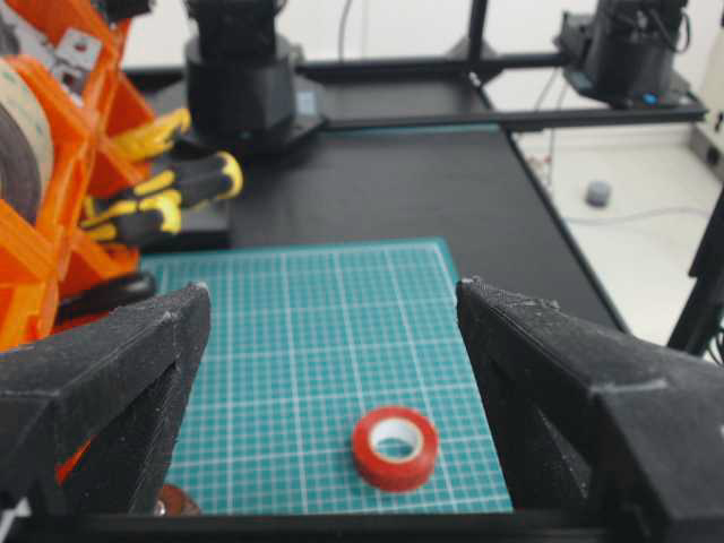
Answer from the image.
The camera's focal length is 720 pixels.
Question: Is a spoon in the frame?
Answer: No

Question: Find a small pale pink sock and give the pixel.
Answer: Not visible

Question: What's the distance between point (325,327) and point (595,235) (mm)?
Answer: 1457 mm

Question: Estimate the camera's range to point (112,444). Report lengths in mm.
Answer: 130 mm

